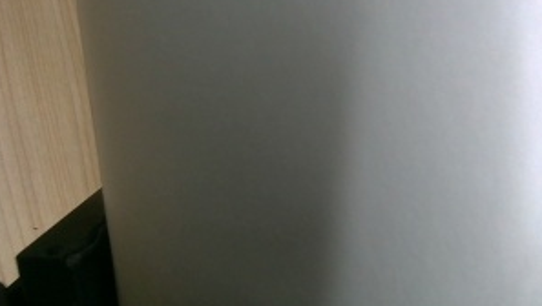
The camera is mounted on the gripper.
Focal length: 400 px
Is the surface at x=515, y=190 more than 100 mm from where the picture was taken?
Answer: No
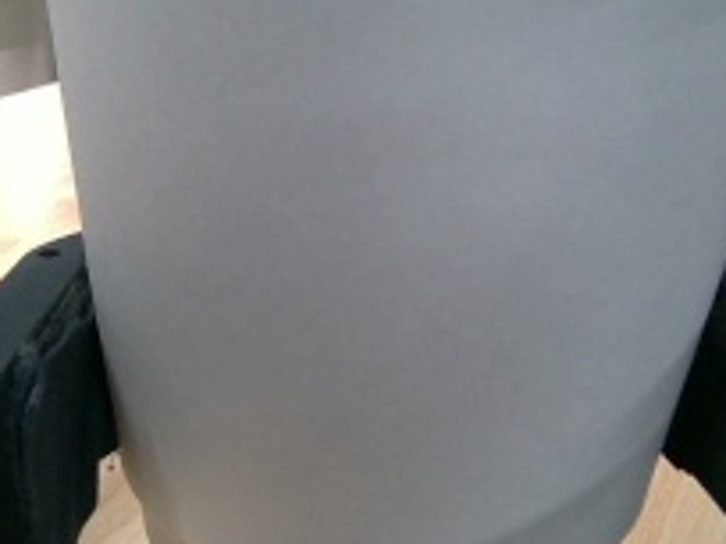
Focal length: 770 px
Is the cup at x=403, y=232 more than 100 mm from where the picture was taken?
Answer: No
